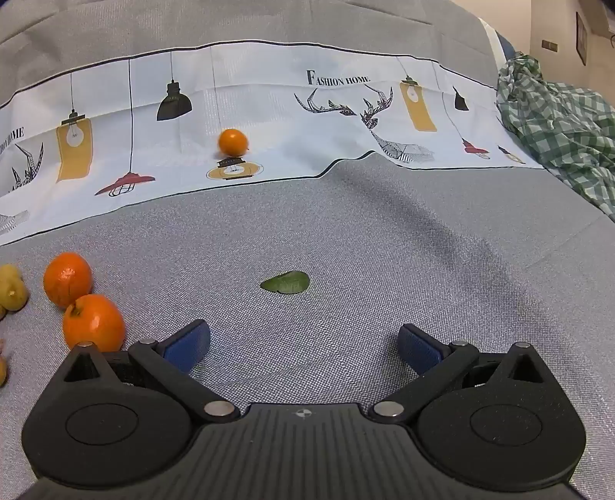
From where this photo was taken, how far away is the surface at (368, 266)? [centimetres] Return JSON. Answer: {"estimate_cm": 17.7}
Estimate the camera's range to the surface at (309, 142). [centimetres] Return JSON. Answer: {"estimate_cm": 34.5}
what depth is the surface at (484, 387) at
[centimetres] Return JSON. Answer: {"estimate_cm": 5.7}
